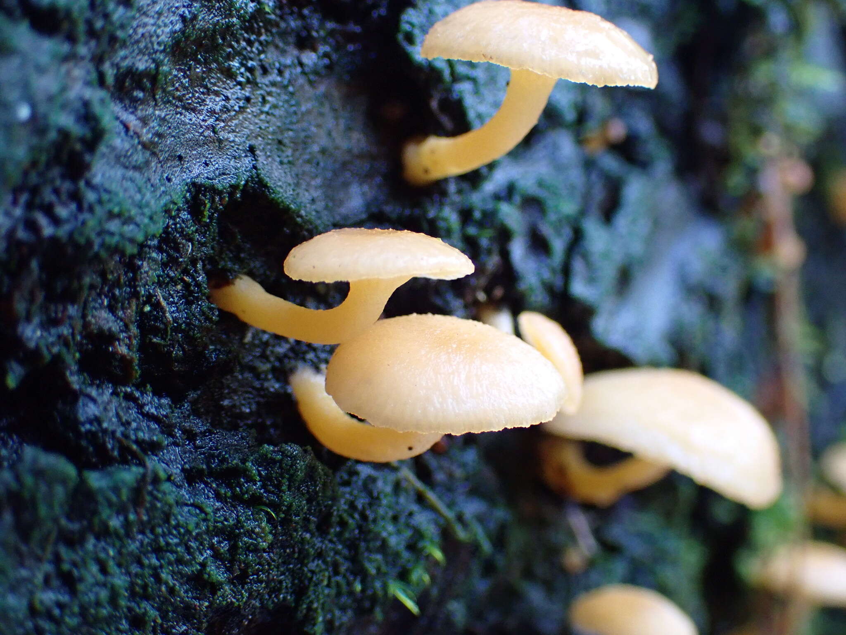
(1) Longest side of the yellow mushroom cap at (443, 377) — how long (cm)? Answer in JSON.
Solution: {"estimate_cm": 1.5}
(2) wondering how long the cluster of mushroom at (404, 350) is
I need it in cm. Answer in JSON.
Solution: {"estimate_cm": 2.3}
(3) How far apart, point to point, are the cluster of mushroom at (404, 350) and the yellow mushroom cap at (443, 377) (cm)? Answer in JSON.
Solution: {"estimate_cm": 0.3}
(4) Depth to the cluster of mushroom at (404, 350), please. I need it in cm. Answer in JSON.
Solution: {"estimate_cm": 5.7}
